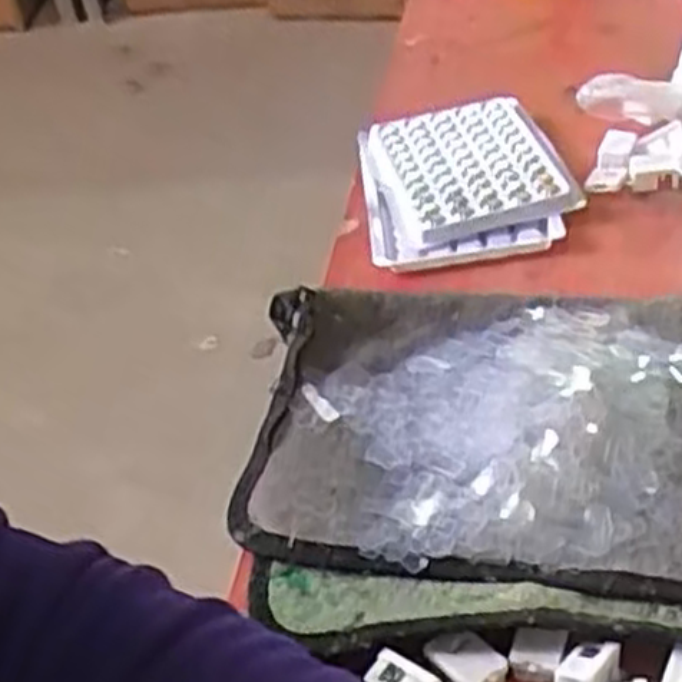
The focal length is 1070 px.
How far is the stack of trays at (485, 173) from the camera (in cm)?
57.7
